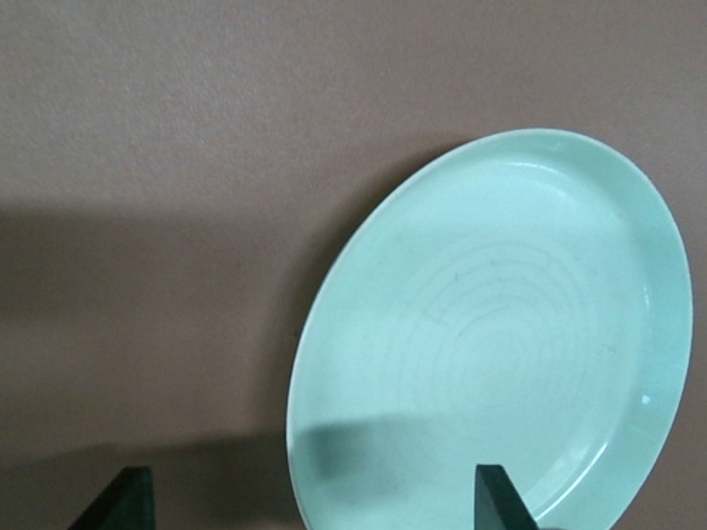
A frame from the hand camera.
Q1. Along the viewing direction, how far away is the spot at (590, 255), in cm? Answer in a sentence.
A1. The spot at (590, 255) has a depth from the camera of 22.6 cm.

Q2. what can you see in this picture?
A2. a pale mint-green plate on a plain brownish surface, with shadows across it and two dark gripper tips at the bottom edge.

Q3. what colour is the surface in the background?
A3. greyish brown

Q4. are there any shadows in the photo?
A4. yes, there are shadows in the photo.

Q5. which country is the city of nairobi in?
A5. kenya

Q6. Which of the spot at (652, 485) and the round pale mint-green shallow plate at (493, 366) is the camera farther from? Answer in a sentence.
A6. Given the spot at (652, 485) and the round pale mint-green shallow plate at (493, 366), the farther one from the lens is the spot at (652, 485).

